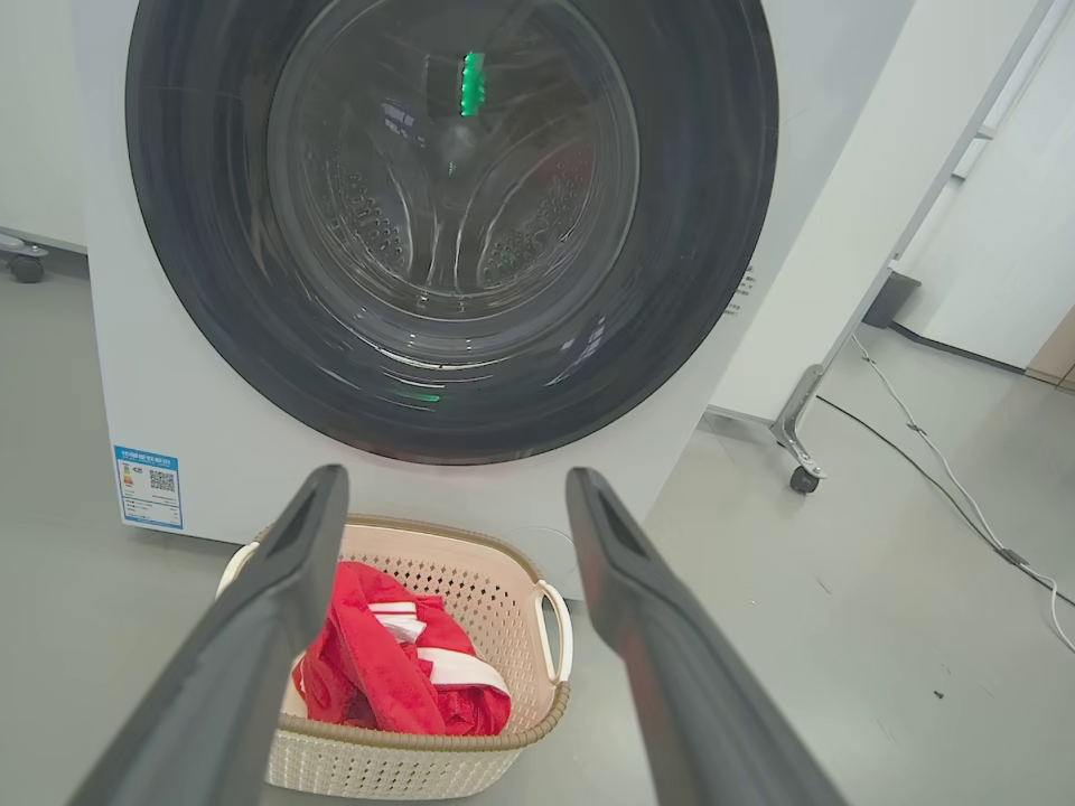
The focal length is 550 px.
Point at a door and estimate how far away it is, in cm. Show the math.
Location: (220, 281)
Opposite edges: (148, 232), (758, 232)
Apparent span = 758 − 148 = 610 px
True span ≈ 47.7 cm
Distance = focal length × true span / apparent span = 550 × 47.7 / 610 = 43.0 cm
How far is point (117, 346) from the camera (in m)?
0.51
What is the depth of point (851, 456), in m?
1.45
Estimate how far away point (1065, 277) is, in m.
2.75
